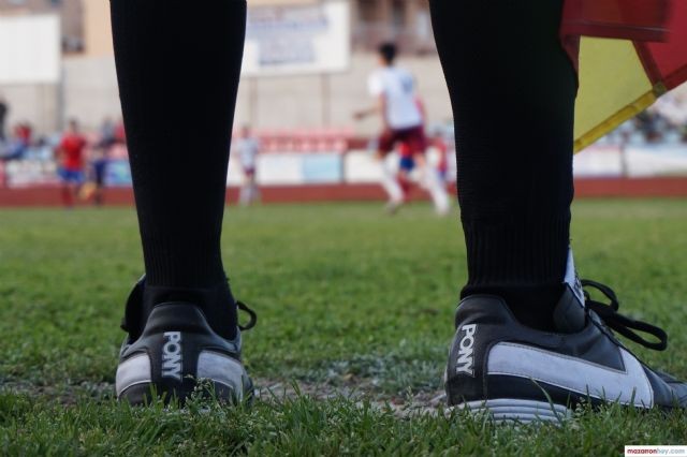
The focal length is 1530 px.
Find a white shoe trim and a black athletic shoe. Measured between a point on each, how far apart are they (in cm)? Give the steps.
White shoe trim: pixel (575, 372), depth ~ 111.6 cm
Black athletic shoe: pixel (179, 356), depth ~ 117.4 cm
Gap in the image plane ~ 29.5 cm
Depth gap = 117.4 - 111.6 = 5.8 cm
Straight-line distance = sqrt(gap in the image plane**2 + depth gap**2) = sqrt(29.5**2 + 5.8**2) = 30.1 cm
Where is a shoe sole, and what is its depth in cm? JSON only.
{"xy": [185, 394], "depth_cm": 116.9}
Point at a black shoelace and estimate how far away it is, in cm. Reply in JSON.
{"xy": [620, 319], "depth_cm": 119.2}
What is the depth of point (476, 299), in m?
1.132
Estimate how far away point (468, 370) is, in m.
1.109
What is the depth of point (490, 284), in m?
1.129
